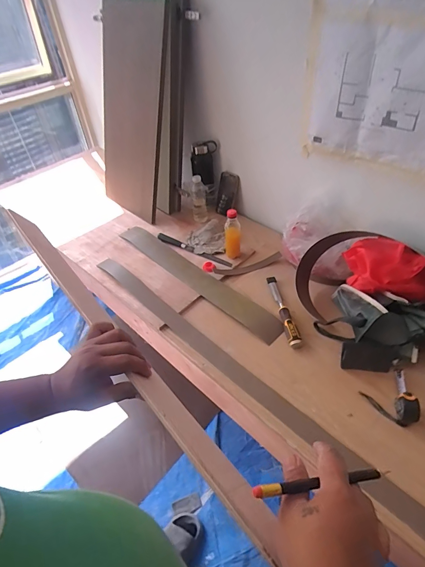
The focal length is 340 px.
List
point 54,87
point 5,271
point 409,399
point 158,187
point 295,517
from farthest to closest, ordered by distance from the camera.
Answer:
point 5,271 → point 54,87 → point 158,187 → point 409,399 → point 295,517

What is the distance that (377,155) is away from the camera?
878 millimetres

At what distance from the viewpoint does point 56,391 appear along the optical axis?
450 mm

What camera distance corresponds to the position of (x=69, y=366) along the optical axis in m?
0.458

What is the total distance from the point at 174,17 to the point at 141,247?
74.3 centimetres

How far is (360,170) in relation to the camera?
3.107 feet

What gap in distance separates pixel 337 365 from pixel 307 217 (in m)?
0.493

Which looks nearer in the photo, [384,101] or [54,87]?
[384,101]

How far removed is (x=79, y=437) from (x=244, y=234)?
1.128 m

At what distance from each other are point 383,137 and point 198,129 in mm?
680

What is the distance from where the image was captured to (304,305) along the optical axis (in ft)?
3.399

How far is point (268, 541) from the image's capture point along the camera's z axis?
1.038 feet

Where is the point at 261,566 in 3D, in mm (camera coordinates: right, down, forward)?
(158, 904, 1096)

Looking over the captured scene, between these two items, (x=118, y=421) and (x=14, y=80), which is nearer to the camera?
(x=118, y=421)

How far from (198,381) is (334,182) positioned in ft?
2.384

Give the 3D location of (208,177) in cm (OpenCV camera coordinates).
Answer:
(-1.5, -42.4, 137.9)

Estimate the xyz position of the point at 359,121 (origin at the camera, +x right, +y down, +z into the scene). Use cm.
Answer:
(37.2, -40.7, 86.5)

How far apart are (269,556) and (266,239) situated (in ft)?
3.504

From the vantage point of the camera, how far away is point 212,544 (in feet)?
3.767

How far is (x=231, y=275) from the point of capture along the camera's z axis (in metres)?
1.166

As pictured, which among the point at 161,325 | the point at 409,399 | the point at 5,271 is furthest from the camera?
the point at 5,271

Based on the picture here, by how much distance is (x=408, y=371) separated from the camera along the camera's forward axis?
85.1 centimetres

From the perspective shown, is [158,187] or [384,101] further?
[158,187]
